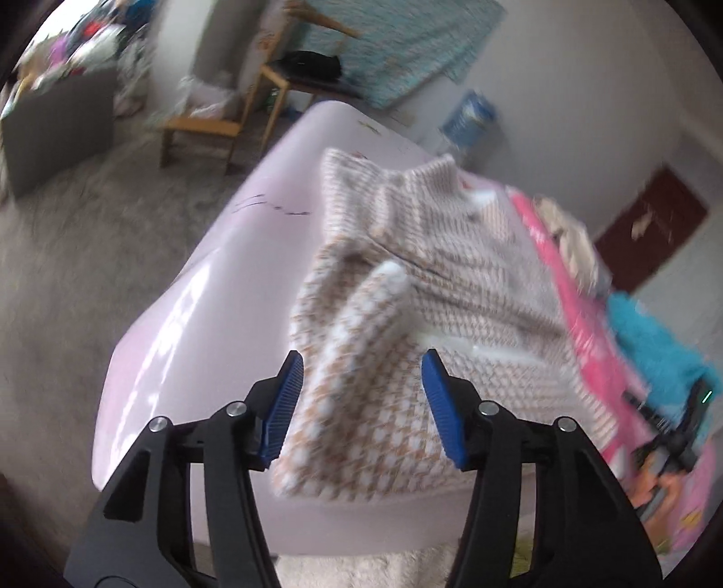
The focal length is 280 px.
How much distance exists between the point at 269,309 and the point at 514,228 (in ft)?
1.962

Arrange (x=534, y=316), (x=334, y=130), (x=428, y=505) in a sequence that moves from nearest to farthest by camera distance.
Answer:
(x=428, y=505), (x=534, y=316), (x=334, y=130)

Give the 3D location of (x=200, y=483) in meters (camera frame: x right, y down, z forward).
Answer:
(-0.097, 0.116, 0.114)

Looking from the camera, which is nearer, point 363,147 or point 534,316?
point 534,316

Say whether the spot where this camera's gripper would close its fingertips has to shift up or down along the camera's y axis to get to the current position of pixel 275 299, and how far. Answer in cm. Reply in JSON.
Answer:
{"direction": "up", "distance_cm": 2.7}

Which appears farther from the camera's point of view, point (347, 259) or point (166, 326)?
point (347, 259)

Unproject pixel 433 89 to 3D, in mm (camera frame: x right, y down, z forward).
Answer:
(459, -1306, 1441)

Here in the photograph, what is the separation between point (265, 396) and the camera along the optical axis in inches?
3.29

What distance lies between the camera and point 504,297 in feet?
0.992

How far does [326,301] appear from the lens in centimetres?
21.0

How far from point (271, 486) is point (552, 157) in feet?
8.299

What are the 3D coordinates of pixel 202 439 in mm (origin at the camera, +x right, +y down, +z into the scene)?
(-49, 45, 64)

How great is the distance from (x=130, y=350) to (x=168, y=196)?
86.3 centimetres

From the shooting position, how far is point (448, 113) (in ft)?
5.135

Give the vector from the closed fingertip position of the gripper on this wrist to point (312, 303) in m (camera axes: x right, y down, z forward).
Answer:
(-0.038, -0.024, 0.076)

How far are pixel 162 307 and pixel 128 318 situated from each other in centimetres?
54.8

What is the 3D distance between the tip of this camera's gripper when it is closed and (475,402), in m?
0.062

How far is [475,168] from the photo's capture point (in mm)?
1860

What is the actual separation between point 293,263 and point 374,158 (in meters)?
0.308

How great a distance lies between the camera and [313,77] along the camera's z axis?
36.69 inches

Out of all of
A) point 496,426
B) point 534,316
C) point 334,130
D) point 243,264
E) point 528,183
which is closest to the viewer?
point 496,426

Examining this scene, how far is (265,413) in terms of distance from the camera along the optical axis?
7.6cm

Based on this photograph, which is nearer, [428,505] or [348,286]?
[428,505]

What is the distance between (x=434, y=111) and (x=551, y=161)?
3.527 ft

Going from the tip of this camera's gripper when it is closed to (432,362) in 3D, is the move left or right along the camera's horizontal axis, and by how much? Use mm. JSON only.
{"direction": "right", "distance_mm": 28}

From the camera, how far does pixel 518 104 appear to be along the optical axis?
4.665 feet

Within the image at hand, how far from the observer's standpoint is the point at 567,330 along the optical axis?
39.6 centimetres
